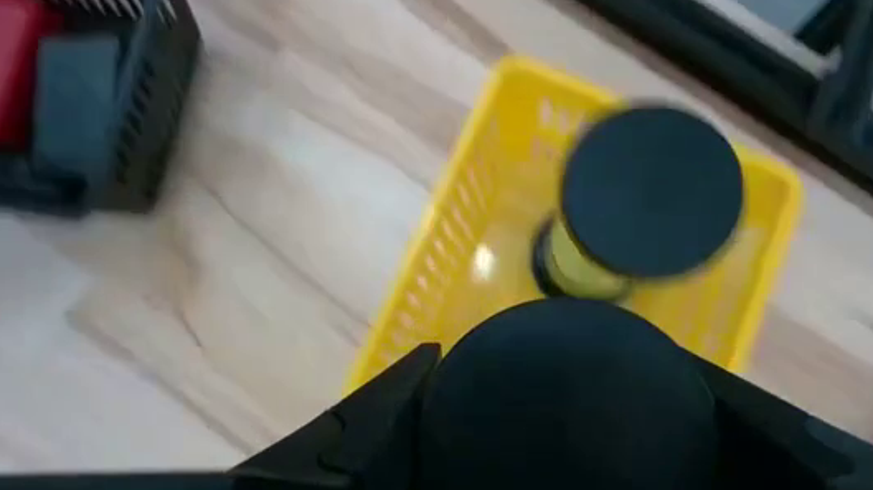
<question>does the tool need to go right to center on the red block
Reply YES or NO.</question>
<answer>NO</answer>
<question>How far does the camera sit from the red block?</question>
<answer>0.222 meters</answer>
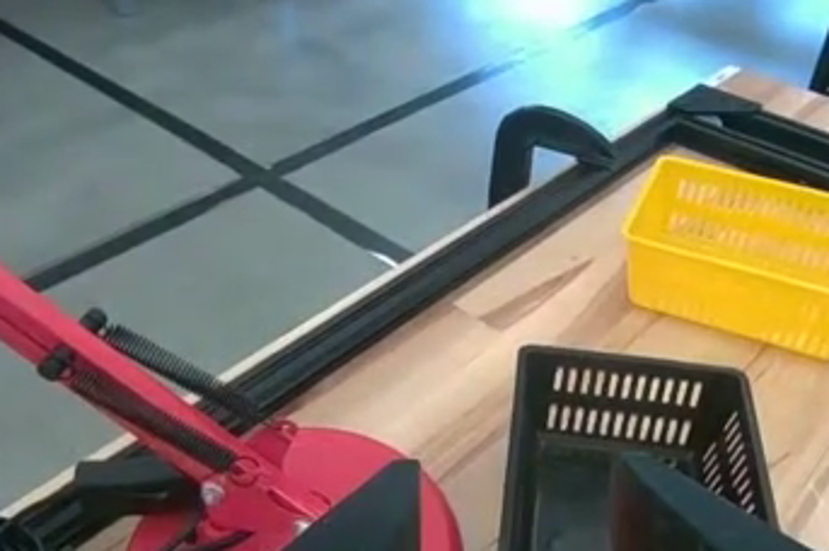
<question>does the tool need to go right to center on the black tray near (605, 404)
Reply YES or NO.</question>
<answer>YES</answer>
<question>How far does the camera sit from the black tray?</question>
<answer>0.403 meters</answer>
